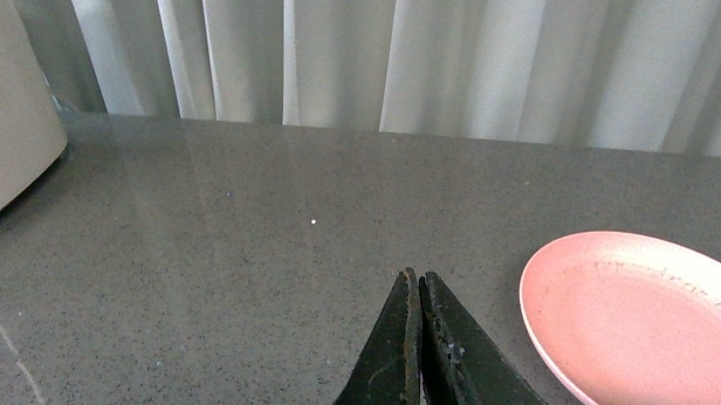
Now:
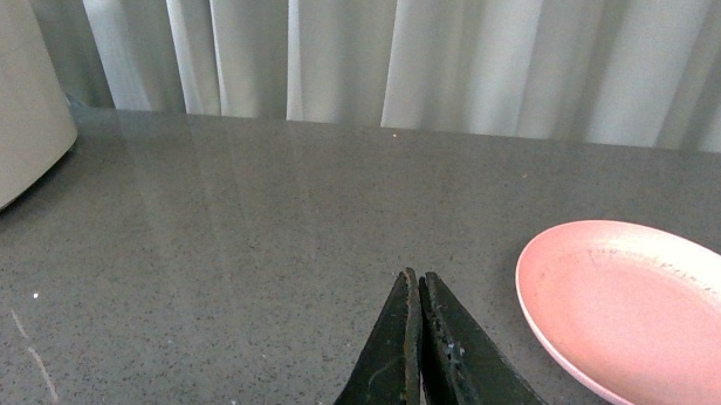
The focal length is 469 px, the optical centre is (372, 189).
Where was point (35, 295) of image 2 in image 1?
[20, 313]
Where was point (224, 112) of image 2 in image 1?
[218, 117]
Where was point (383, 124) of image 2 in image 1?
[381, 129]
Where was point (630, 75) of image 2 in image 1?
[635, 78]
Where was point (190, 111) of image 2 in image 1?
[184, 116]
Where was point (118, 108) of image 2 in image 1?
[111, 113]
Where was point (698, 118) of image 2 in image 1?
[704, 122]
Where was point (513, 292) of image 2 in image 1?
[516, 307]
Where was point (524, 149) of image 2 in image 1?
[526, 154]
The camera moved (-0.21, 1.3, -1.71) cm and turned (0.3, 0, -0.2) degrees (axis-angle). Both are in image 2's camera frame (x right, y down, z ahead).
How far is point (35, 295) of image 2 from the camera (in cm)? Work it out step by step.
Match in image 1: (20, 313)
Lens distortion: small
With the camera's turn undone = (20, 313) rotated by (-0.3, 0, 0.2) degrees = (19, 314)
Shift in y = 314 − 295 = 19 px
Pixels from centre = 314 − 189 = 125 px
Depth = (focal length × move down − pixels from centre × move ahead) / shift = (469 × 1.3 − 125 × (-1.71)) / 19 = (609.7 − (-213.75)) / 19 = 823.45 / 19 = 43.3 cm
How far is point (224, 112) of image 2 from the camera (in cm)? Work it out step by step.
Match in image 1: (218, 117)
Lens distortion: small
With the camera's turn undone = (218, 117) rotated by (-0.3, 0, 0.2) degrees = (218, 119)
Shift in y = 119 − 112 = 7 px, too small to triangulate
Depth by eye ≈ 78.3 cm
